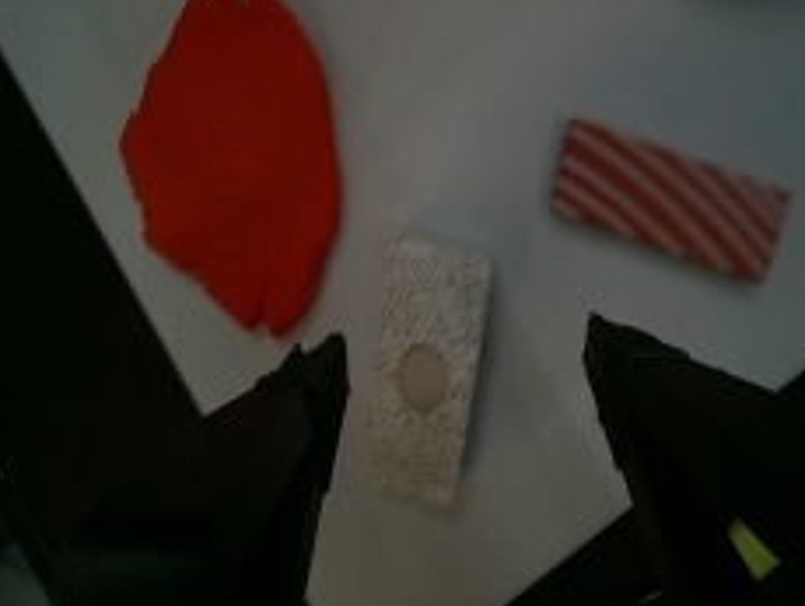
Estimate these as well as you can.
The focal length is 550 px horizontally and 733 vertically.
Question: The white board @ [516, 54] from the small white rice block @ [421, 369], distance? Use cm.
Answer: Around 9.2 centimetres, point to point.

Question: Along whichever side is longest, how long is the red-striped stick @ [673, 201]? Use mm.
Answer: That's around 76 millimetres.

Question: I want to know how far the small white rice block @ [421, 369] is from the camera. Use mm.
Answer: Around 198 millimetres.

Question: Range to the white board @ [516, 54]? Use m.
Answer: Depth: 0.200 metres.

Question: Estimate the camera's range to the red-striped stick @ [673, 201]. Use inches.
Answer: Approximately 7.3 inches.

